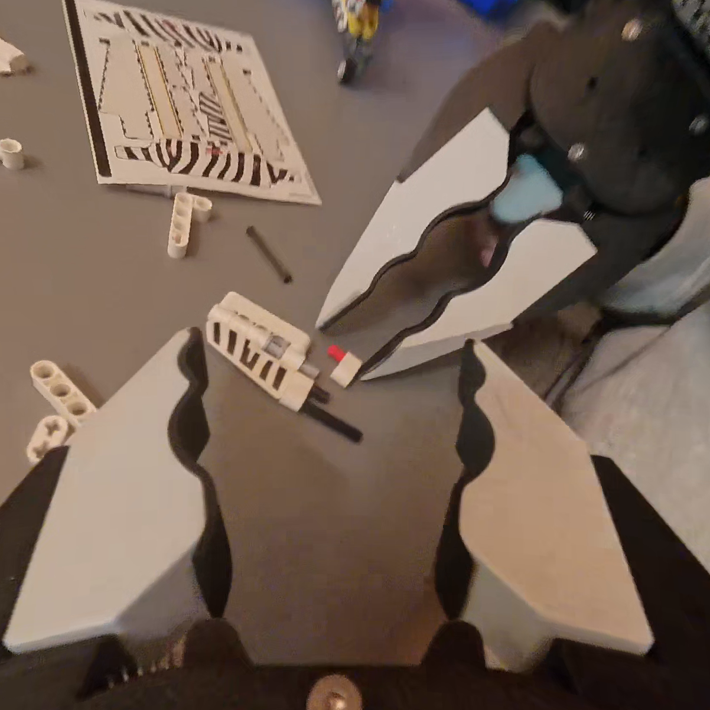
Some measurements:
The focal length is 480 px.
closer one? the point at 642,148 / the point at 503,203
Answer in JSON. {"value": "point at 642,148"}
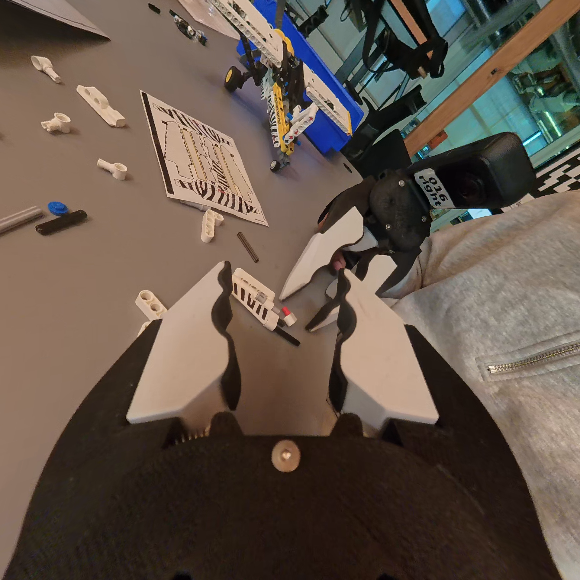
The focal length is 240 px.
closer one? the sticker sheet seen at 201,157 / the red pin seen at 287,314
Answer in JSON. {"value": "red pin"}
